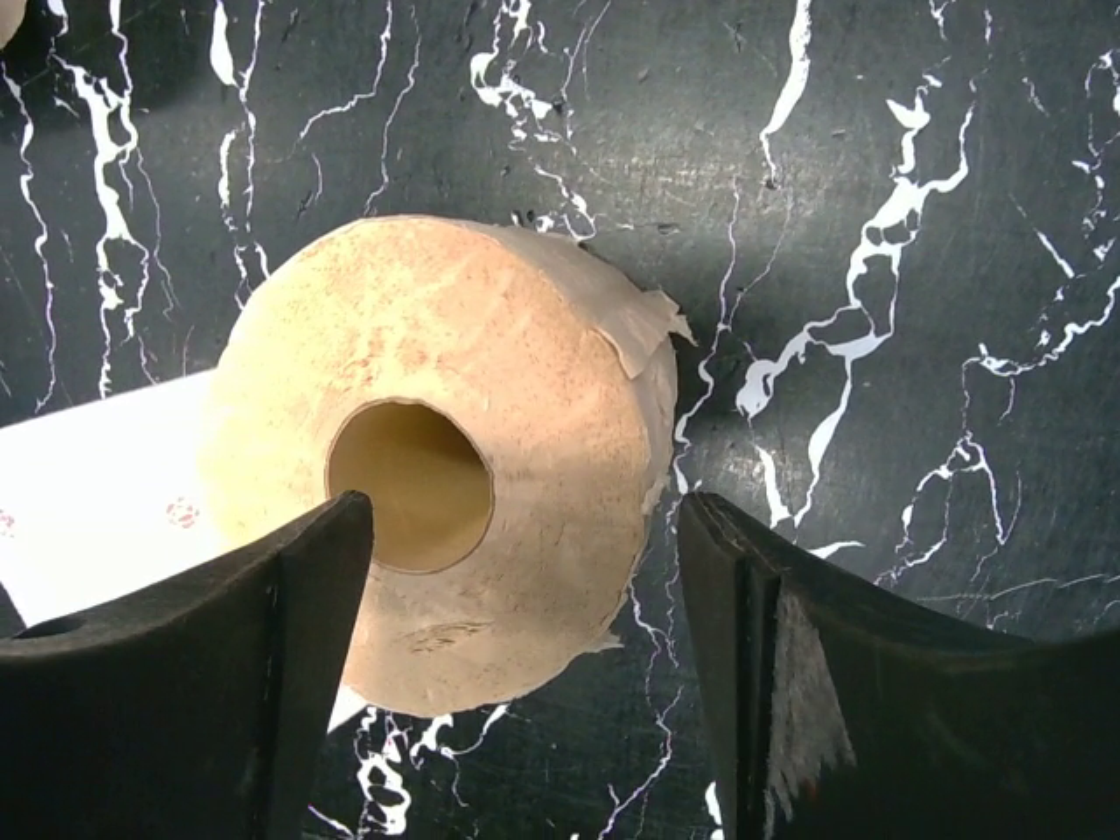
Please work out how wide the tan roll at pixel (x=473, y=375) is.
approximately 10.5 cm
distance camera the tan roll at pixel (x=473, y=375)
approximately 14.2 cm
